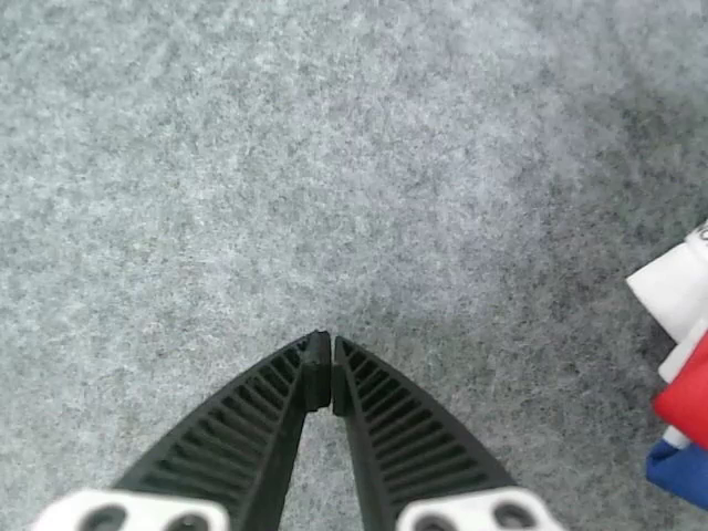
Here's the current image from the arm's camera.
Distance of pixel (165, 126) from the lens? 145 mm
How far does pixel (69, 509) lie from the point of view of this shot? 67 mm
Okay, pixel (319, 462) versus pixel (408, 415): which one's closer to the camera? pixel (408, 415)
